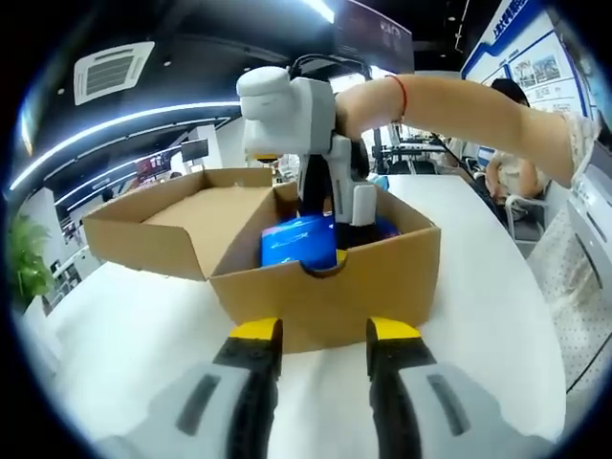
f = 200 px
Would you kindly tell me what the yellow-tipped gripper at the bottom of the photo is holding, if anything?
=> Its fingers are apart with nothing held between them.
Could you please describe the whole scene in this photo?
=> An open cardboard box sits on a white table, and a person's arm with a red band at the wrist reaches over it with a white and black hand-held gripper towards a blue item inside. Two black fingers with yellow tips, belonging to the camera's own gripper, point in from the bottom of the view. Behind them is a bright indoor space with ceiling lights, wall posters, a green plant and a person sitting on a chair.
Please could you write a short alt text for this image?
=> A hand-held gripper reaches into an open cardboard box containing a blue item on a white table, seen from another gripper's camera.
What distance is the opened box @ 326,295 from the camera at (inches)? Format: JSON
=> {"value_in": 5.1}
